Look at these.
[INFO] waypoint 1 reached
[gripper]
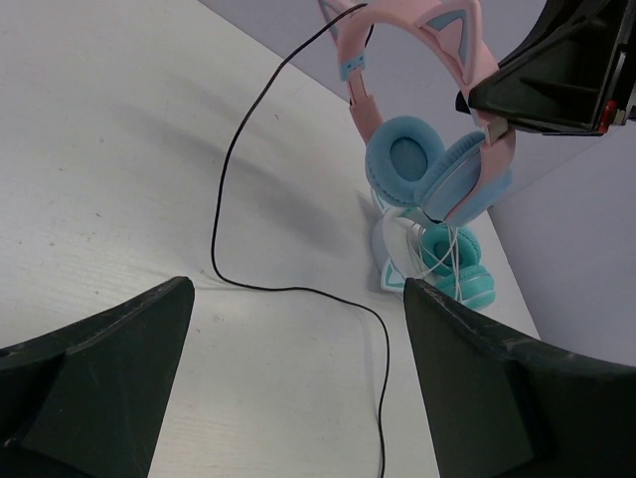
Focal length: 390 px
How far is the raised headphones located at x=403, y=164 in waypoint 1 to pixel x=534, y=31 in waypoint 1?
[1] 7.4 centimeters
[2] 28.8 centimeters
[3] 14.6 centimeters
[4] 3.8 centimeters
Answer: [3] 14.6 centimeters
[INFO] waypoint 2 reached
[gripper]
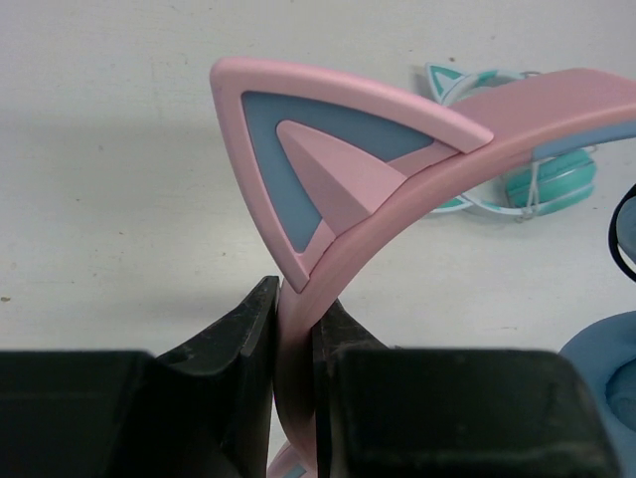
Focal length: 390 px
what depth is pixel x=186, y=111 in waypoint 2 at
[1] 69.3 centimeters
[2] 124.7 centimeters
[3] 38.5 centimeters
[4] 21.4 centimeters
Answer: [3] 38.5 centimeters
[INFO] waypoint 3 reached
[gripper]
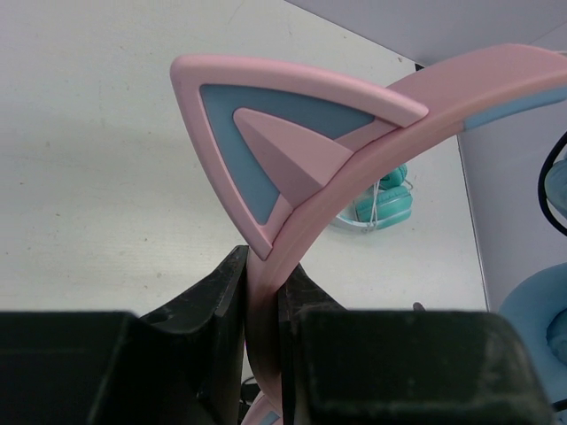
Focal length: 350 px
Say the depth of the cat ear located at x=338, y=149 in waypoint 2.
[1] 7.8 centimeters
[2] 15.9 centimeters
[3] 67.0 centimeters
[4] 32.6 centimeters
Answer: [1] 7.8 centimeters
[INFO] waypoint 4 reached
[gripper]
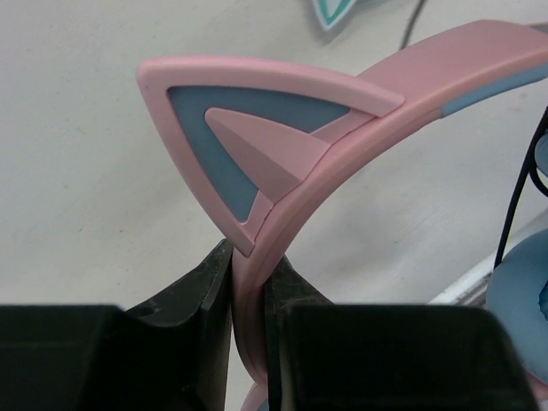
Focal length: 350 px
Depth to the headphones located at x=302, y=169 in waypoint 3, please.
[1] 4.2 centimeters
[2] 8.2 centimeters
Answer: [2] 8.2 centimeters
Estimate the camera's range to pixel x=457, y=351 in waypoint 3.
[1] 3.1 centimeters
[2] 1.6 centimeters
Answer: [1] 3.1 centimeters
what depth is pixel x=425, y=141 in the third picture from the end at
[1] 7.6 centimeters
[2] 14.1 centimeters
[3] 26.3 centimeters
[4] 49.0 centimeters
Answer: [1] 7.6 centimeters
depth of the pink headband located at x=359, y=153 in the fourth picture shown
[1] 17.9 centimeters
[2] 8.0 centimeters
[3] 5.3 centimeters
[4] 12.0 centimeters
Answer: [2] 8.0 centimeters
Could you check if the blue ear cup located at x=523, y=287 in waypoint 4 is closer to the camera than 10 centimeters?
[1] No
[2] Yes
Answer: [1] No
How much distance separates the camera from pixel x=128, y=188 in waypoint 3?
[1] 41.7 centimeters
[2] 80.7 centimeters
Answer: [1] 41.7 centimeters
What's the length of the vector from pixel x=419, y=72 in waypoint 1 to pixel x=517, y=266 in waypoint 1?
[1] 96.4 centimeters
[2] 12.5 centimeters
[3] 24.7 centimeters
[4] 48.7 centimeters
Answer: [4] 48.7 centimeters
